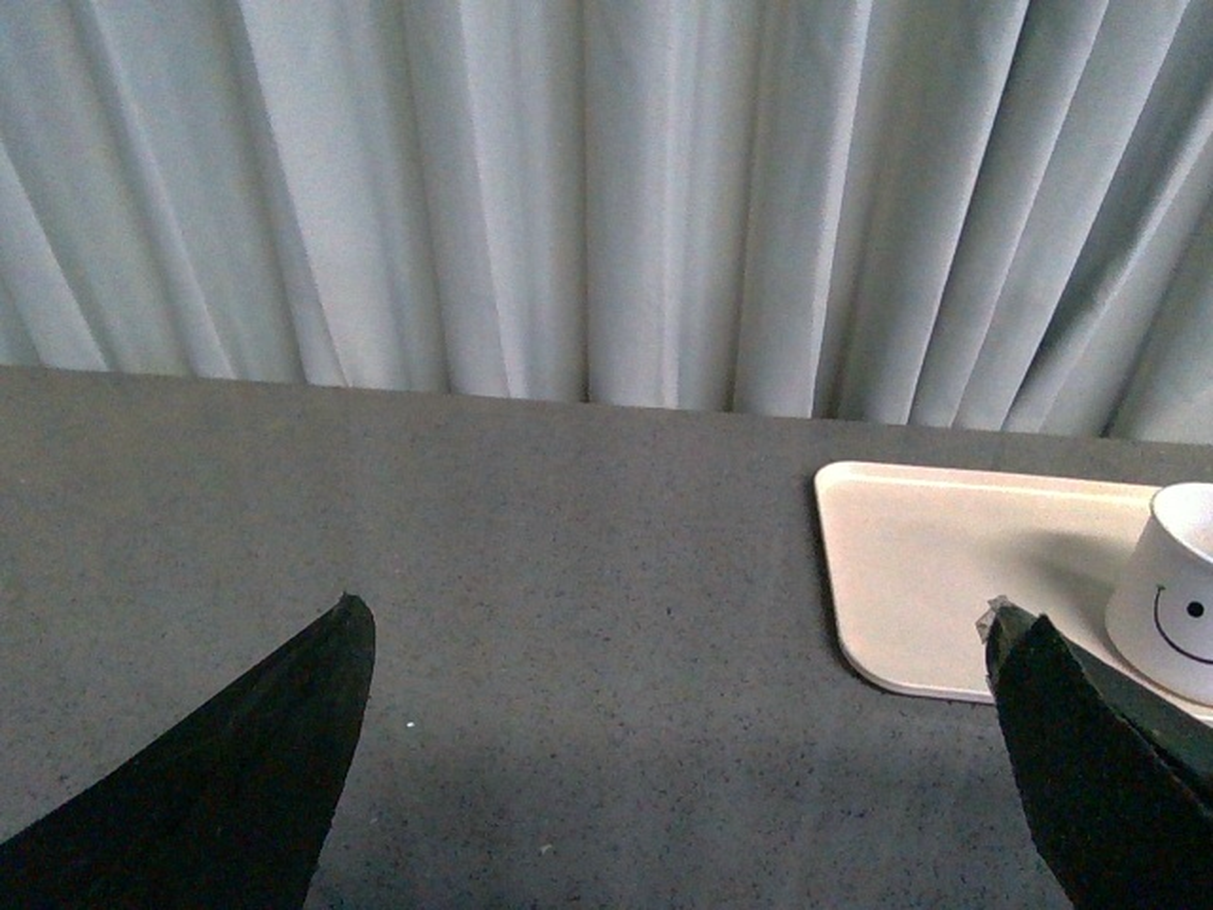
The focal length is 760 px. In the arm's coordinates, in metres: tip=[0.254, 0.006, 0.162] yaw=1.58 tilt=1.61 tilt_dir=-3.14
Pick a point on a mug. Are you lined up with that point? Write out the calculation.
Mug: at (1160, 607)
Going straight down, the gripper lands: below the image
Offset right in the image ≈ 0.279 m
Offset up in the image ≈ 0.222 m
Image right, in the arm's axes = (cos(yaw), sin(yaw)) = (cos(1.58), sin(1.58)) = (-0.009, 1.000)
Image up, in the arm's axes = (-sin(yaw), cos(yaw)) = (-1.000, -0.009)
Move = offset right * image right + offset up * image up = 0.279 * (-0.009, 1.000) + 0.222 * (-1.000, -0.009) = (-0.225, 0.277) m
Target = tip + move = (0.254, 0.006) + (-0.225, 0.277) = (0.029, 0.283) m
Distance to move = sqrt((-0.225)^2 + 0.277^2) = 0.357 m
Lined up (within 0.02 m)? 0.357 >= 0.02, so no
